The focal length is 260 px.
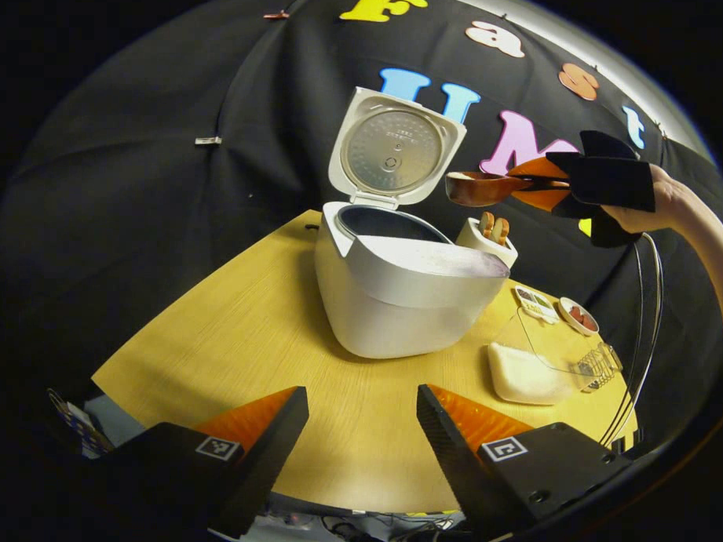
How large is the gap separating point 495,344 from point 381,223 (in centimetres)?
34.8

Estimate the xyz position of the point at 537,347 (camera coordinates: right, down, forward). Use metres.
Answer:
(0.416, 0.200, 0.461)

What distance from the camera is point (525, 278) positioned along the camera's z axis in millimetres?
793

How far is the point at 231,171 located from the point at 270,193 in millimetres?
170

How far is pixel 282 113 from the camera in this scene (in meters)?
0.64

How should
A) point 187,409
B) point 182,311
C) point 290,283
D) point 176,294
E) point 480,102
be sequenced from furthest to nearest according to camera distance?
point 176,294 > point 480,102 > point 290,283 > point 182,311 > point 187,409

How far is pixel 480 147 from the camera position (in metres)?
0.65

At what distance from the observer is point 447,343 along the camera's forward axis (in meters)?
0.35

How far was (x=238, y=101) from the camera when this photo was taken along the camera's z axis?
56.9 cm

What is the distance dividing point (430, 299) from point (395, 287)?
4.8 cm

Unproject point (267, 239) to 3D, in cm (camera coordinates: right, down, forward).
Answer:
(-22.9, -8.8, 57.9)

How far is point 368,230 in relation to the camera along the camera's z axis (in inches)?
18.81

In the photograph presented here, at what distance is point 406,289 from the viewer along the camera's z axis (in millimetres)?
250

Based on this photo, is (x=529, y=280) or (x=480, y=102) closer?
(x=480, y=102)

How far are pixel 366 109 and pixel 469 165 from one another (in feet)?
1.59

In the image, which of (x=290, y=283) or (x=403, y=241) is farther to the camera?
(x=290, y=283)

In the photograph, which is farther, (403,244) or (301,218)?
(301,218)

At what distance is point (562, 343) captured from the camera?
19.65 inches

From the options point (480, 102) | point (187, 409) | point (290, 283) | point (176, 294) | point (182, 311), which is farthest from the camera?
point (176, 294)

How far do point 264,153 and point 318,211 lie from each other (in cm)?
29.8

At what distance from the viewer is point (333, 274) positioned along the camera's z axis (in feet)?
1.12

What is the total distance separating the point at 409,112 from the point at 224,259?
2.718 feet

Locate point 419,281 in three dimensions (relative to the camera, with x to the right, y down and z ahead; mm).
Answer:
(58, 11, 246)
